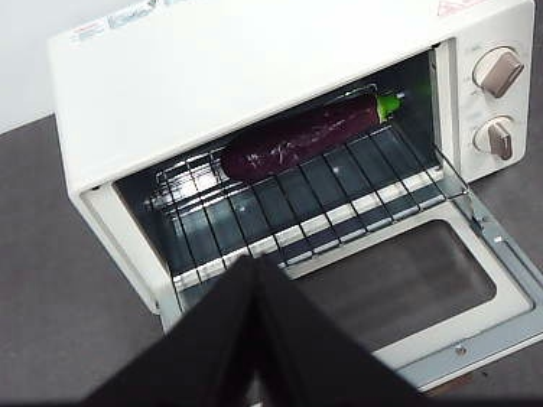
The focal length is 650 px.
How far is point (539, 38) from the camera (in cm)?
73.5
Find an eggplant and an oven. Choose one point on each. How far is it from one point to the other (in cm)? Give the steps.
Eggplant: pixel (269, 149), depth ≈ 55.5 cm
Oven: pixel (373, 9), depth ≈ 50.4 cm
Offset in the image plane ≈ 13.4 cm
Depth offset = 55.5 − 50.4 = 5.1 cm
Distance = √(offset in the image plane² + depth offset²) = √(13.4² + 5.1²) = 14.3 cm
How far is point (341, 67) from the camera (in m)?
0.467
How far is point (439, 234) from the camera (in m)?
0.595
